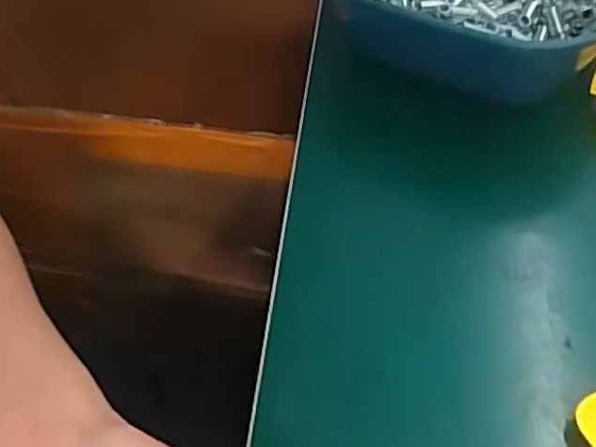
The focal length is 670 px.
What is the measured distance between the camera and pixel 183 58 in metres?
1.059

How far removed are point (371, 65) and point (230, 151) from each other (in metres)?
0.113

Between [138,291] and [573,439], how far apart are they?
1.248 feet

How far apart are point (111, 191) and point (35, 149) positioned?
0.198ft

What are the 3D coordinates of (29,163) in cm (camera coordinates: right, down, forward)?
(-19.3, -4.5, 48.1)

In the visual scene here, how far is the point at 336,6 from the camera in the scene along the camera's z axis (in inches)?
12.86

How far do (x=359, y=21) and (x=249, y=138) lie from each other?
4.48 inches

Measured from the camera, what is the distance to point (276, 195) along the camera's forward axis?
445mm

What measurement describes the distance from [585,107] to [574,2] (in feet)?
0.184

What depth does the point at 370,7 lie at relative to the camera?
12.22 inches

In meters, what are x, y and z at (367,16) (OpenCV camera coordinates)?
(0.034, -0.103, 0.318)

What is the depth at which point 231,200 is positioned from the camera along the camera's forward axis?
1.517ft

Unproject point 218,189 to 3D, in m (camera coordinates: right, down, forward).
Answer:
(-0.054, -0.025, 0.456)

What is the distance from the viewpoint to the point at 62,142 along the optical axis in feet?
1.492

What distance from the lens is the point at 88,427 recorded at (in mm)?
235

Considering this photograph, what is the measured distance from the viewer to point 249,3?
827mm

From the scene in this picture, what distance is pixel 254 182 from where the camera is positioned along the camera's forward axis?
439 mm
